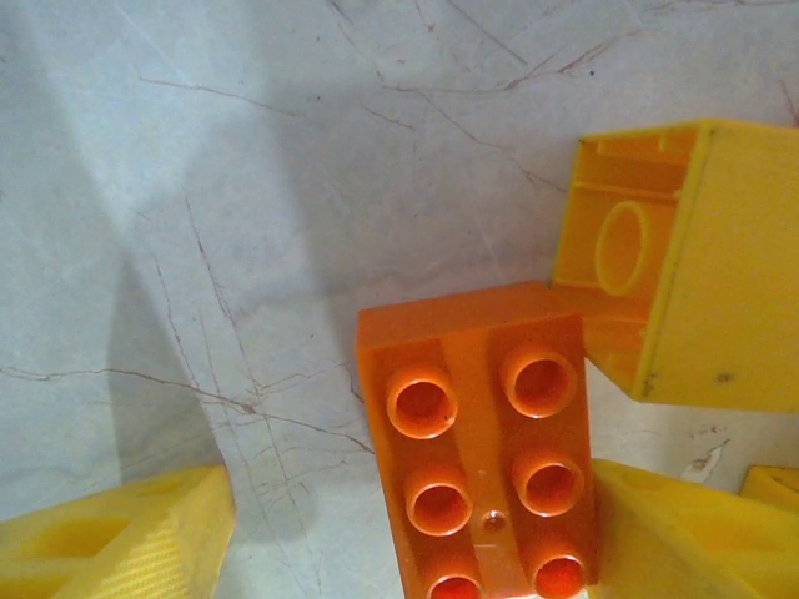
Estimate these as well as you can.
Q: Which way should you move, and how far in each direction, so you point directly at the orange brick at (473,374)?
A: Right 0.4 in, up 1.3 in
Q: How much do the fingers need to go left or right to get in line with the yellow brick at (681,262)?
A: Right 1.2 in
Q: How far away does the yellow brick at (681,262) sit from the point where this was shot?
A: 2.1 in
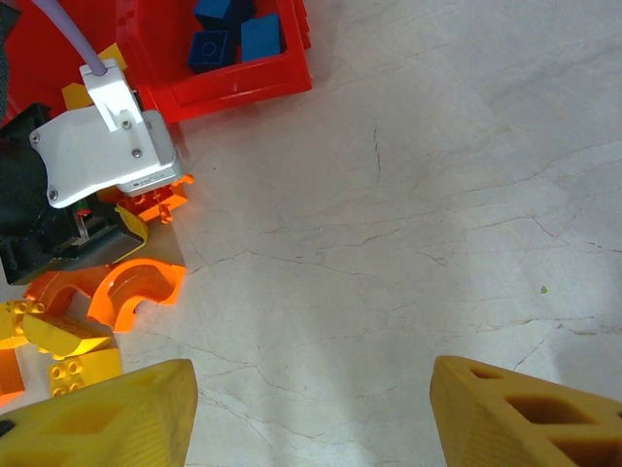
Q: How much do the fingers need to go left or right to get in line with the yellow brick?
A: Left 7.2 in
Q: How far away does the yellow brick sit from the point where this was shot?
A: 11.4 in
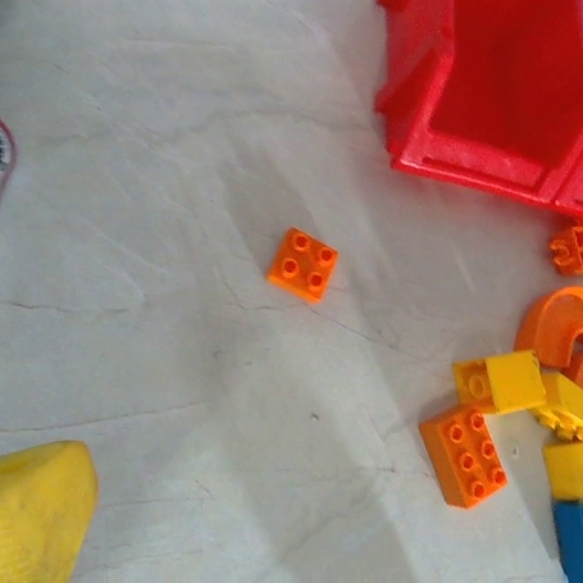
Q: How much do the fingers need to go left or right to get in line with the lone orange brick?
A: Left 0.8 in
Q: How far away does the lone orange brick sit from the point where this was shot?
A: 10.7 in
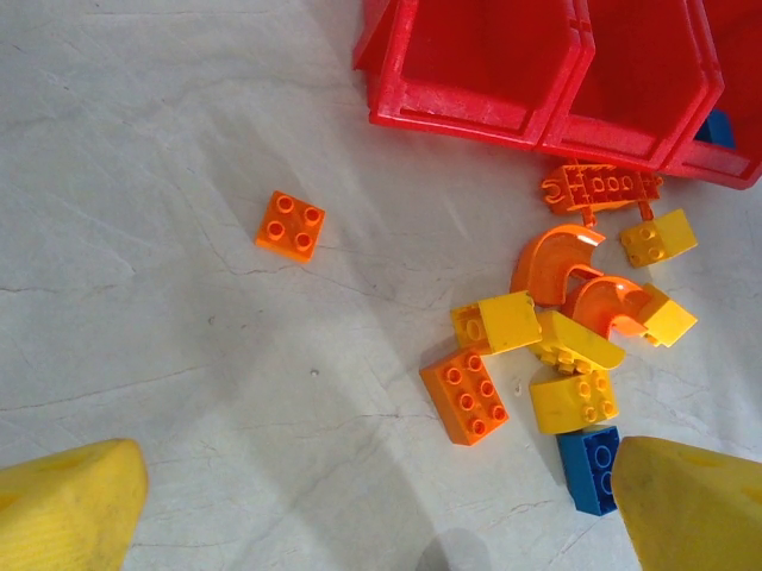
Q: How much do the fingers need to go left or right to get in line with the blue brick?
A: Right 5.2 in
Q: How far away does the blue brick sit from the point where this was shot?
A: 11.2 in
